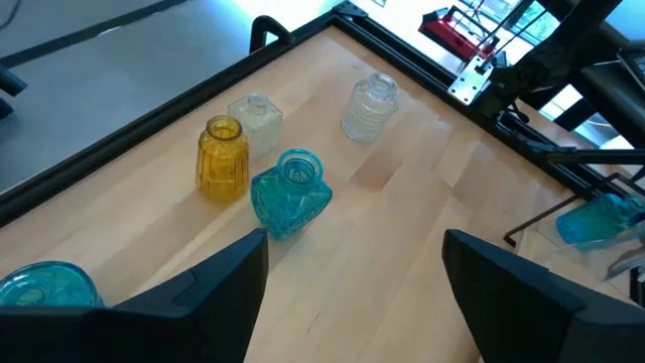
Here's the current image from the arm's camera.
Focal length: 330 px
Now find how far the round teal vase at (40, 287) is from the spot at (340, 293). Report lengths in cm.
28.5 centimetres
depth check: the spot at (533, 194) vs the round teal vase at (40, 287), which is farther
the spot at (533, 194)
Please estimate how far the spot at (131, 250) lies from the spot at (121, 103). Report lengths in cm.
144.3 centimetres
the depth at the spot at (121, 103) (cm)?
151.2 centimetres
